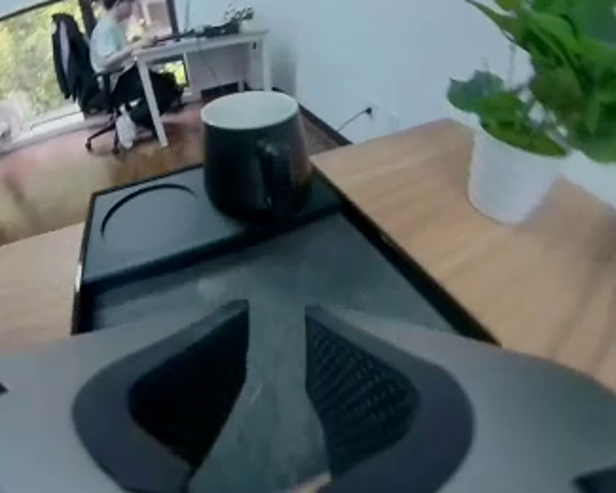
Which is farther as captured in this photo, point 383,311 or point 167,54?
point 167,54

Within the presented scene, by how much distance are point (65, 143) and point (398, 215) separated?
336.8cm

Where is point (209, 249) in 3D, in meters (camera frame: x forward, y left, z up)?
(0.190, 0.067, -0.004)

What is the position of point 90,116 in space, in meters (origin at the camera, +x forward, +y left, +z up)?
(2.386, 2.426, 1.319)

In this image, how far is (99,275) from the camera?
16.2cm

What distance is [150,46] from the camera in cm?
156.1

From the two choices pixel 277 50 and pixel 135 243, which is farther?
pixel 277 50

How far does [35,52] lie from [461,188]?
157.29 inches

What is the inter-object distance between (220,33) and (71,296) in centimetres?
221.1

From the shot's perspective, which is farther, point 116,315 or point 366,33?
point 366,33

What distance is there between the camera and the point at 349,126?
67.75 inches

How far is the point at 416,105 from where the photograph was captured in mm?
1194

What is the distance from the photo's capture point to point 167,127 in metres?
2.30

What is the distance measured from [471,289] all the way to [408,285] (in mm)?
109

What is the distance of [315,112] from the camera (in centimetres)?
205.1

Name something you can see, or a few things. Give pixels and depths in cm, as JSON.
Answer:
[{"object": "black tray", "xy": [237, 256], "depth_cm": 19.6}]

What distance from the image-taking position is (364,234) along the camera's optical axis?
205 millimetres

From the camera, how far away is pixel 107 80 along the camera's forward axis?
1.67 meters
